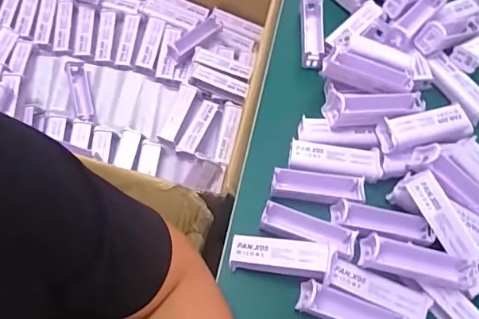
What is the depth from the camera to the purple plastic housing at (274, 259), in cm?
45.1
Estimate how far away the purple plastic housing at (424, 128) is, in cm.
50.9
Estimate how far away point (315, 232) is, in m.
0.46
